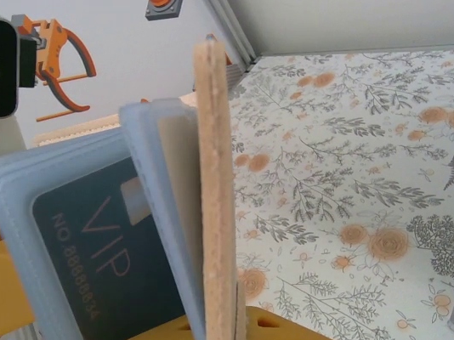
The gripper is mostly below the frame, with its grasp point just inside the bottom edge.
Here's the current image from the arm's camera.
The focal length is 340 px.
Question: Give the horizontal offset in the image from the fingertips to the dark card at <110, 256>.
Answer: Looks like 1.2 inches left.

